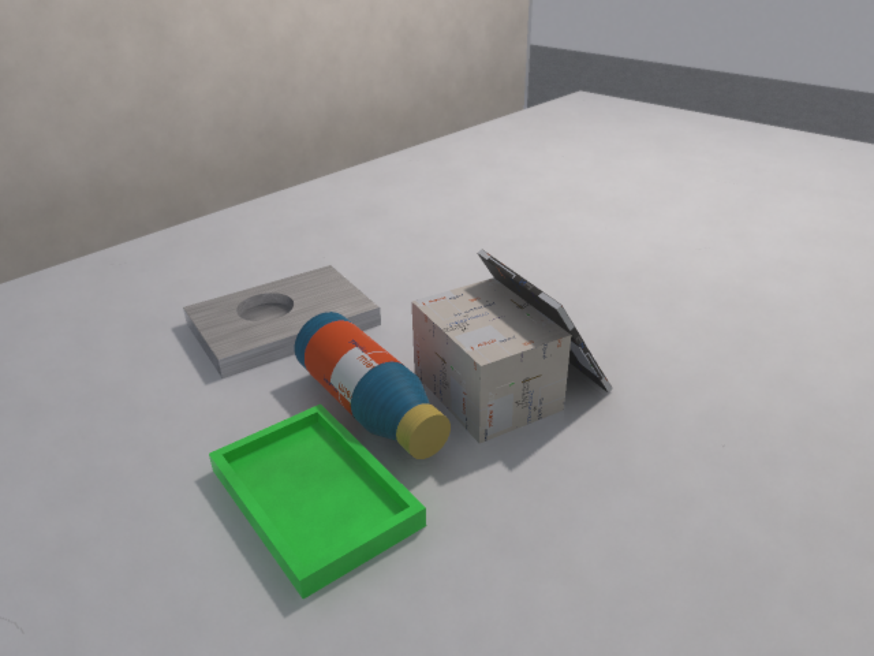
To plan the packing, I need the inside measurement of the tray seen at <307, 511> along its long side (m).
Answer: about 0.102 metres
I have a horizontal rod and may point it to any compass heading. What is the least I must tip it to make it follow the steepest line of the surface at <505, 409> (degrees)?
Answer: about 90 deg
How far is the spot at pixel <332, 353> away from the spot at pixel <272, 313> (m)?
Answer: about 0.131 metres
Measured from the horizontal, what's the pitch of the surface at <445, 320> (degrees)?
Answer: about 1 deg
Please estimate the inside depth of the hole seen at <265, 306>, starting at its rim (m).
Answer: about 0.009 metres
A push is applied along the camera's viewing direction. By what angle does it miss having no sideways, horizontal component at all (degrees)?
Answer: about 58 deg
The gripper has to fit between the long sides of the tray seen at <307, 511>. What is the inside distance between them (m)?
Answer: about 0.063 metres
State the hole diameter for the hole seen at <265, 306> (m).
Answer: about 0.045 metres
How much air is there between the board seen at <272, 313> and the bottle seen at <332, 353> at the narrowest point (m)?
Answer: about 0.028 metres
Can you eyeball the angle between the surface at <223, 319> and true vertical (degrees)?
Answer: about 90 deg
